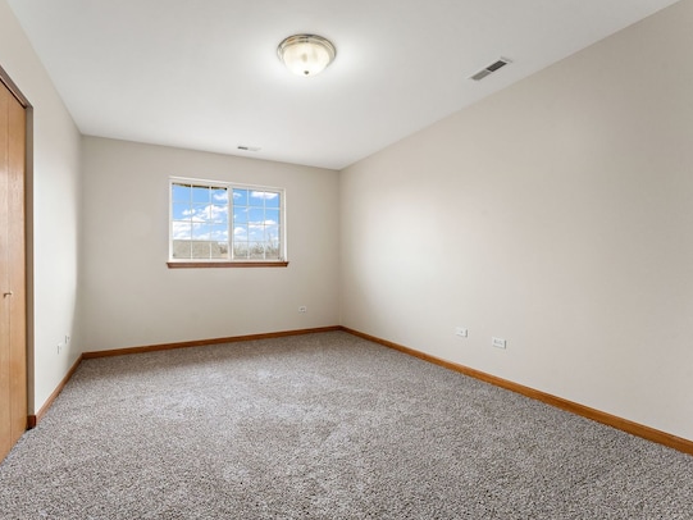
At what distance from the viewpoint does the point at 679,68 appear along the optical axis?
7.13 feet

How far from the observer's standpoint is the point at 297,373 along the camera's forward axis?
136 inches

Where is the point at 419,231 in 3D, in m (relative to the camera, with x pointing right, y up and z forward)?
(0.82, 0.33, 4.05)

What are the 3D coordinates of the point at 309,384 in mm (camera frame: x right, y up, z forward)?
(-345, -1130, 3138)

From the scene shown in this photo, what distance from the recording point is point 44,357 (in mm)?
2408

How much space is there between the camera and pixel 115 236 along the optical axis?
399cm

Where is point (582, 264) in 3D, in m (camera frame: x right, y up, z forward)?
(1.69, -0.03, 2.62)

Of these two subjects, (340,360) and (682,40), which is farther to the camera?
(340,360)

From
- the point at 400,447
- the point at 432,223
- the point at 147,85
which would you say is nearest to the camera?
the point at 400,447

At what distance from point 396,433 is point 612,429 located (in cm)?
143

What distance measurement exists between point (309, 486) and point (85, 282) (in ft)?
11.9

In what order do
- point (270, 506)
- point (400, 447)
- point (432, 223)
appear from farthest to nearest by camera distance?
point (432, 223)
point (400, 447)
point (270, 506)

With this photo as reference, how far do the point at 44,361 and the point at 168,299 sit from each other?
188 cm

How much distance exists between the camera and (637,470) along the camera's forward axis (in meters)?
1.92

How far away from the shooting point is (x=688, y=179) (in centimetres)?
214

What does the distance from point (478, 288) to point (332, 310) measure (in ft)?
8.61

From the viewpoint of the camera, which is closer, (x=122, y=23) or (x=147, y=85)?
(x=122, y=23)

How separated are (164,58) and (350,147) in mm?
2477

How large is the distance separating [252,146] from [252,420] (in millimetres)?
3291

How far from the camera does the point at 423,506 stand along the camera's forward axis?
1578 mm

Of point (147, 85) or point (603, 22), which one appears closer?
point (603, 22)

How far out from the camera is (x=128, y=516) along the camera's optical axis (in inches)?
56.6

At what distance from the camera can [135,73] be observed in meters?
2.65
